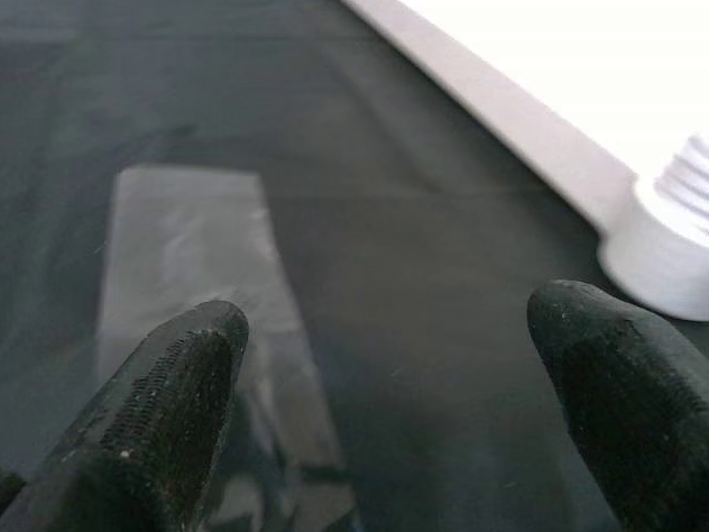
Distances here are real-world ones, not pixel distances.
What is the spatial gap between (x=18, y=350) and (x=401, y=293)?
5.64 inches

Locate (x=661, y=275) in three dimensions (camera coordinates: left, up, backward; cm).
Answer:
(-13.4, -0.4, -19.8)

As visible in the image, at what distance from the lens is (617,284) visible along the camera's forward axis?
21.7 cm

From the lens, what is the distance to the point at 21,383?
0.495 ft

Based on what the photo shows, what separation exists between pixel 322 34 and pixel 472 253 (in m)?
0.313

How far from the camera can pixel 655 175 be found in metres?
0.212

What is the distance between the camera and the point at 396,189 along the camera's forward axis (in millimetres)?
261

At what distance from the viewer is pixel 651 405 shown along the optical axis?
0.065m

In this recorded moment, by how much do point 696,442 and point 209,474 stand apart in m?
0.074

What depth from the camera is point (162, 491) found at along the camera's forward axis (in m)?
0.062

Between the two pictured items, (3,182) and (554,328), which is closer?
(554,328)

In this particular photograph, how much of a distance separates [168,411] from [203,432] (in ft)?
0.040

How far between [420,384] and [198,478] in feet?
0.318

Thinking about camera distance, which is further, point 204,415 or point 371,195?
point 371,195

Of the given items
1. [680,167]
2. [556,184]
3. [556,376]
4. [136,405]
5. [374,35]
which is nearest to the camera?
[136,405]

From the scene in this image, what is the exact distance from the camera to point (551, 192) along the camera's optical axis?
276 mm

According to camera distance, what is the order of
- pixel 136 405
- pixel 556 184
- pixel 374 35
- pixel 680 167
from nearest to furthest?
pixel 136 405
pixel 680 167
pixel 556 184
pixel 374 35

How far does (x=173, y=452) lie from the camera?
65 mm

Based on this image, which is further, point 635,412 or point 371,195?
point 371,195

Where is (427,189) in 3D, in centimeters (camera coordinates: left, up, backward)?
(-4.3, 4.5, -26.5)

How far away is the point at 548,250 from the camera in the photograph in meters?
0.232

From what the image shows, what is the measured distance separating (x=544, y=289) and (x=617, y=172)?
0.553 feet

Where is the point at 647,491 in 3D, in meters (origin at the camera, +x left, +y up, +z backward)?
(-0.042, -0.032, -0.065)
